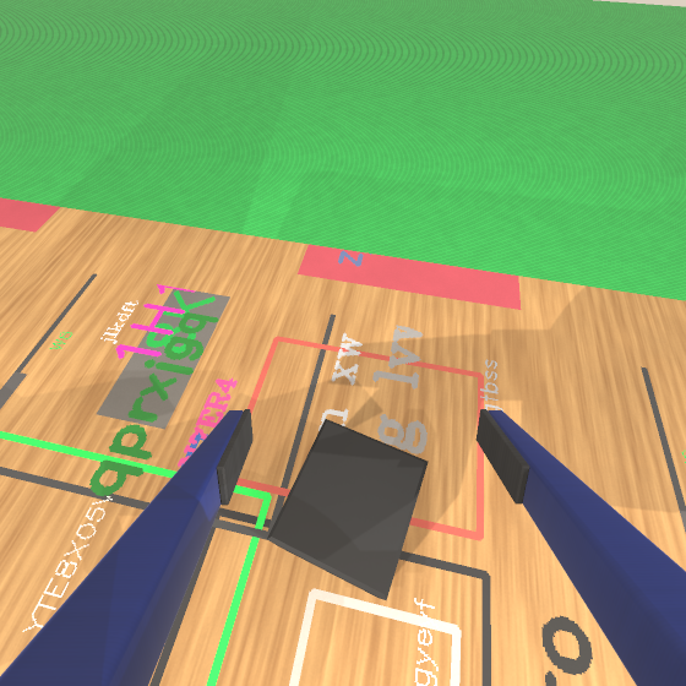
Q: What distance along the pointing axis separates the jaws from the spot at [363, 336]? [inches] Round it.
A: approx. 3 inches
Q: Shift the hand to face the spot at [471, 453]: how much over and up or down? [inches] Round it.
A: 2 inches to the right, then 1 inch down
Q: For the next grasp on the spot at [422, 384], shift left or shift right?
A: right
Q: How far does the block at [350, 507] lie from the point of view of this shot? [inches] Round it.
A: approx. 5 inches
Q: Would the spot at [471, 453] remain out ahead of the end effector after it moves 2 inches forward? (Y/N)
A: N
